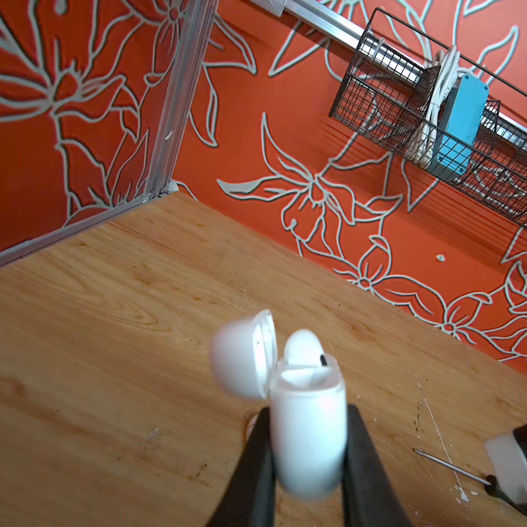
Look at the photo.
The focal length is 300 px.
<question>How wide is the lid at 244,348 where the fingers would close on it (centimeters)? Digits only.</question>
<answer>2.0</answer>
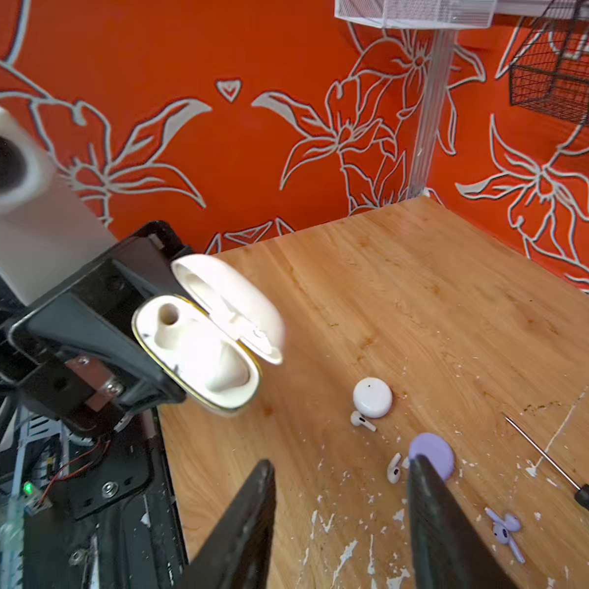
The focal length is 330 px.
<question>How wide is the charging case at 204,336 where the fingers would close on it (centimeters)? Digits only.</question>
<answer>4.6</answer>
